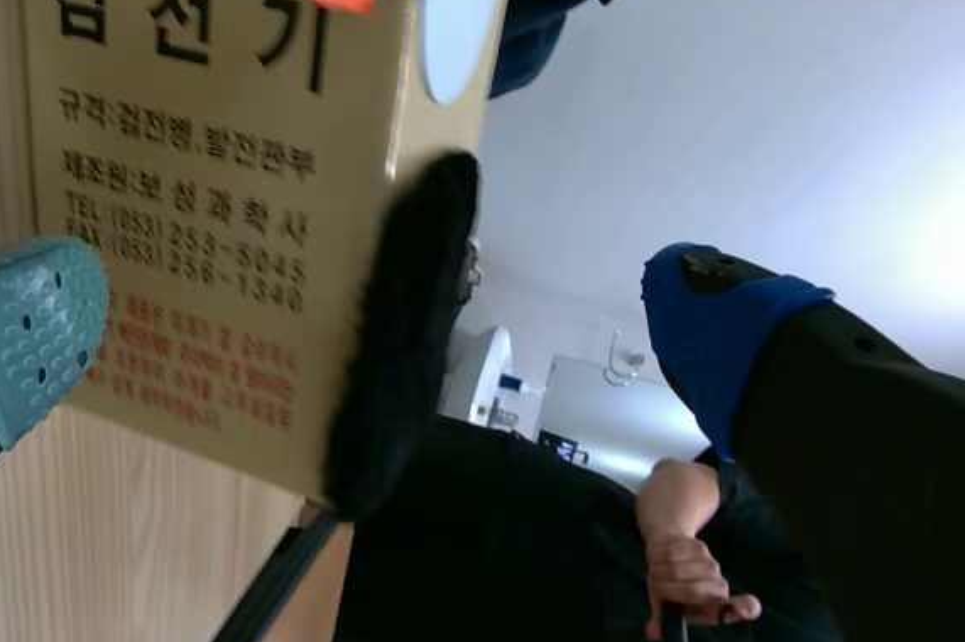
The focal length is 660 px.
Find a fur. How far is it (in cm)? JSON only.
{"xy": [409, 337], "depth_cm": 16.4}
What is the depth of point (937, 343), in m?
1.882
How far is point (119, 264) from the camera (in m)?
0.174
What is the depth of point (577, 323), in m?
2.563
